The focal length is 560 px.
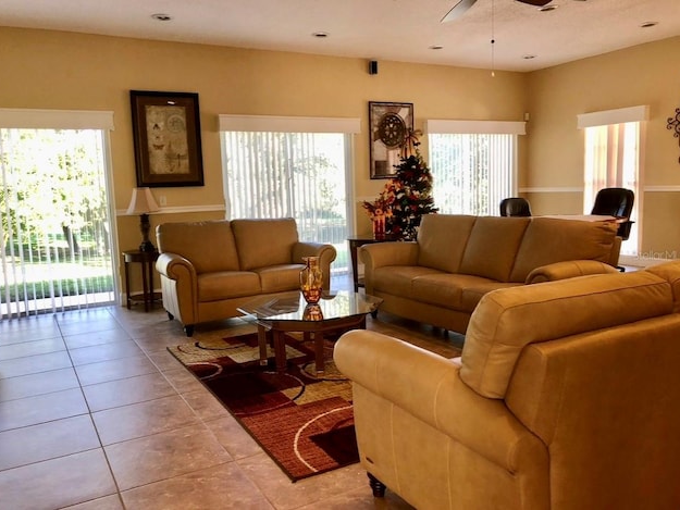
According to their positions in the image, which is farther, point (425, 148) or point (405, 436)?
point (425, 148)

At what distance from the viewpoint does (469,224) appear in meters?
4.84

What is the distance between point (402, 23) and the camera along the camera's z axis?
578cm

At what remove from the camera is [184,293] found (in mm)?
4697

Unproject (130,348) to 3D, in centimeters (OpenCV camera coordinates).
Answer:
(-166, 74, 445)

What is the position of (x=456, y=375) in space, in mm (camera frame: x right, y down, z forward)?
(356, 370, 1719)

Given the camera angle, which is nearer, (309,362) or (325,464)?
(325,464)

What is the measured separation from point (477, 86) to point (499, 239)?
464 centimetres

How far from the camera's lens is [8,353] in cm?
439

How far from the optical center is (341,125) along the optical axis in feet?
23.6

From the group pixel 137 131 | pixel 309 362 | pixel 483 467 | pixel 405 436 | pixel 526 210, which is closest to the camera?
pixel 483 467

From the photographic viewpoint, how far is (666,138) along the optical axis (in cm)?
696

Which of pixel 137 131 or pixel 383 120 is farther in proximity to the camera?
pixel 383 120

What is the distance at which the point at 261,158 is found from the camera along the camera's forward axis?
6813mm

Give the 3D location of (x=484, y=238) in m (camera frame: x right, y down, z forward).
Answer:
(1.17, -0.13, 4.55)

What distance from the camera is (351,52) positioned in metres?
6.99

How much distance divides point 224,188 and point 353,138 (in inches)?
73.2

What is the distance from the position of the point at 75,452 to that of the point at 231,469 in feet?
2.69

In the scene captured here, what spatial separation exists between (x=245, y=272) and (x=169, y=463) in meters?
2.65

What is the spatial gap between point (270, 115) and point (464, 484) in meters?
5.68

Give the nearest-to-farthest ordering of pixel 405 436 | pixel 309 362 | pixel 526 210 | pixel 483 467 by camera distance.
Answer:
pixel 483 467, pixel 405 436, pixel 309 362, pixel 526 210

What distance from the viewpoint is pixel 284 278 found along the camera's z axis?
16.8 ft

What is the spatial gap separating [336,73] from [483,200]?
3082 mm
